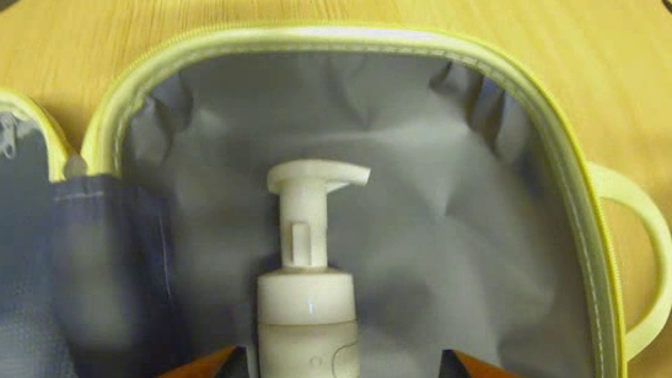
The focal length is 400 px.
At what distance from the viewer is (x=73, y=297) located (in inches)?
5.36

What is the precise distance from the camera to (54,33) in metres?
0.239

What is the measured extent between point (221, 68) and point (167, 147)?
0.189ft

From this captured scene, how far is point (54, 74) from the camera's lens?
0.758 feet

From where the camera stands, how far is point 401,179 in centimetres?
22.8

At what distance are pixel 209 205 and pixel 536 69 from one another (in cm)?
28.8

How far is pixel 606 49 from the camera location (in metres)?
0.323

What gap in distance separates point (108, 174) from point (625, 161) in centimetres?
38.6

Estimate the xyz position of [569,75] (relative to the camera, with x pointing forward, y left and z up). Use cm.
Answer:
(30.1, -21.2, 12.0)

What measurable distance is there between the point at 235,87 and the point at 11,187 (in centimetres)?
15.5

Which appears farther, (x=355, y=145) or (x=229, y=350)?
(x=355, y=145)

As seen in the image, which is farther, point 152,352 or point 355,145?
point 355,145

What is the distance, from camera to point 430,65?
214 millimetres

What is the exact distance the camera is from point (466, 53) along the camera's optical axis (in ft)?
0.676

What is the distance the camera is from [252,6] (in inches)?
10.57

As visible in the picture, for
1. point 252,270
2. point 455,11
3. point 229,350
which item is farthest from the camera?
point 455,11

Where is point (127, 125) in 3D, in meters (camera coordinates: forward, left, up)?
(0.175, 0.105, 0.037)
